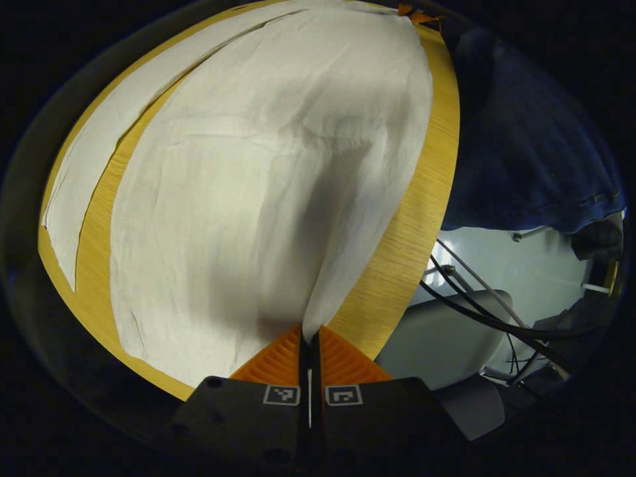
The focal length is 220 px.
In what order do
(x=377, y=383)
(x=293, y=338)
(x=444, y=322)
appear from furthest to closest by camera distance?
(x=444, y=322) → (x=293, y=338) → (x=377, y=383)

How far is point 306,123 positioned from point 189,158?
3.55 inches

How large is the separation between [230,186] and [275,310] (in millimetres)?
98

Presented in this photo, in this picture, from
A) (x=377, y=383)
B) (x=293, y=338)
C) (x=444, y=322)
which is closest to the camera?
(x=377, y=383)

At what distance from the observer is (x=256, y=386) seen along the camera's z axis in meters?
0.06

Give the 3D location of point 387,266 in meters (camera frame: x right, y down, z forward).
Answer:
(0.045, 0.021, 0.131)

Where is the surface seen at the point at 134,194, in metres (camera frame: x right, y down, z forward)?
(-0.156, -0.044, 0.127)

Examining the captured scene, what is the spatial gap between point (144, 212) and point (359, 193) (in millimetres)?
167

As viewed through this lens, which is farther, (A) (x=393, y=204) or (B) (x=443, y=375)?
(B) (x=443, y=375)

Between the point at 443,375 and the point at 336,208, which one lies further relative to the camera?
the point at 443,375

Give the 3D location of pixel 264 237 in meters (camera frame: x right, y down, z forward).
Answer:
(-0.033, -0.001, 0.128)

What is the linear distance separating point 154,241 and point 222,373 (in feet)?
0.45

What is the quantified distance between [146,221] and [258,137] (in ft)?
0.38

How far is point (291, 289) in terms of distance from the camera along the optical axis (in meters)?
0.13

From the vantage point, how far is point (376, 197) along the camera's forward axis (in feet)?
0.41

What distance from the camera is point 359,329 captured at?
5.28 inches

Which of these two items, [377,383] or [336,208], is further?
[336,208]

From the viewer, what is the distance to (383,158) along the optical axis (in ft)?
0.40

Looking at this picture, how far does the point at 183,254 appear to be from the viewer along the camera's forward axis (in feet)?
0.43

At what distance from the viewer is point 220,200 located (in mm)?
127

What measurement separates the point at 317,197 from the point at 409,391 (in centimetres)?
12.5

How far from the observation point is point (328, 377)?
78 mm

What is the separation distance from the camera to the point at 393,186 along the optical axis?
0.409 feet
